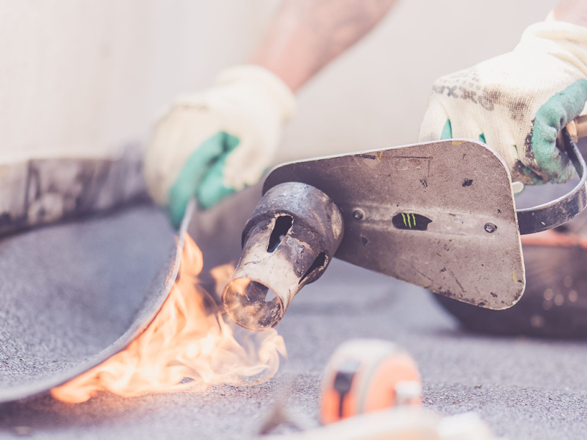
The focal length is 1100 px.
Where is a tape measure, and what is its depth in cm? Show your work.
Pixel: (368, 379)
Edges: (320, 393), (418, 367)
Apparent span = √((418 - 320)² + (393 - 367)²) = 101 px
Actual span ≈ 6.5 cm
Depth = focal length · actual span / apparent span = 1100 · 6.5 / 101 = 70.8 cm
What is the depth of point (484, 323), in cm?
119.8
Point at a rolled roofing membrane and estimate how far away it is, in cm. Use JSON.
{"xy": [3, 308], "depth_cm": 92.5}
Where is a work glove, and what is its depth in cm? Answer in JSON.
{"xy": [523, 98], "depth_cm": 84.2}
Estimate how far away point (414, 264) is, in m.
0.880
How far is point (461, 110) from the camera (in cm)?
87.9
